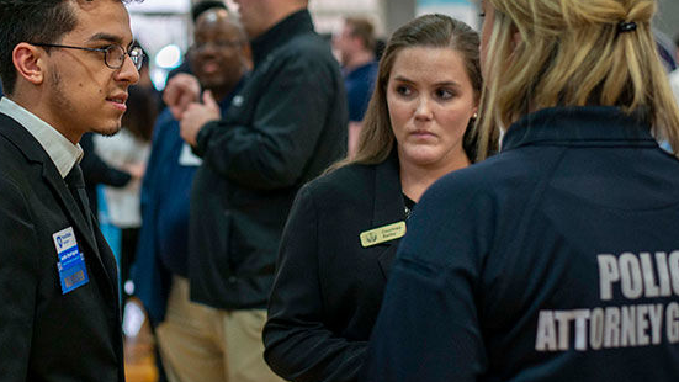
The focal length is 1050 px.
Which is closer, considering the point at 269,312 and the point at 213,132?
the point at 269,312

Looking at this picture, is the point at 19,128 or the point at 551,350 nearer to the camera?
the point at 551,350

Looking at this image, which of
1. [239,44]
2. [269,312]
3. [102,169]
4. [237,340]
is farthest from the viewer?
[102,169]

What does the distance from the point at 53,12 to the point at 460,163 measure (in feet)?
3.02

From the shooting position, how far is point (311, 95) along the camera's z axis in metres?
3.10

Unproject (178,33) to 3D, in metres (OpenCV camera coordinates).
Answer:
(-1.68, -1.64, 10.92)

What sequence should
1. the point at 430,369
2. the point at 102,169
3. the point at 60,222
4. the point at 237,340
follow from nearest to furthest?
the point at 430,369
the point at 60,222
the point at 237,340
the point at 102,169

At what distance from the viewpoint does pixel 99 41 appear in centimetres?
176

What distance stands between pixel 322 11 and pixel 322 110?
8019 mm

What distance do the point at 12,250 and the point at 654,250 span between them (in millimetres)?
896

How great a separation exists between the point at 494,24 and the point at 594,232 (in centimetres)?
30

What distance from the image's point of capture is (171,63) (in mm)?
9834

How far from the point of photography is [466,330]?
120cm

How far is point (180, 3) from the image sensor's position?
428 inches

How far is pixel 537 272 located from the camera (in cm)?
120

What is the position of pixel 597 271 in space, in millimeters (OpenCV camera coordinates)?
(292, 92, 1214)

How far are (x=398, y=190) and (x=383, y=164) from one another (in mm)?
77

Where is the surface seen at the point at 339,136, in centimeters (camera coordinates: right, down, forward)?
(0, -17, 324)

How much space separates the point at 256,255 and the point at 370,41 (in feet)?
12.6

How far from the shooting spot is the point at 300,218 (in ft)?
6.67

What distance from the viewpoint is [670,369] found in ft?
4.15

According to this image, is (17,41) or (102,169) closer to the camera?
(17,41)

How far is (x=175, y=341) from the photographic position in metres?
3.54
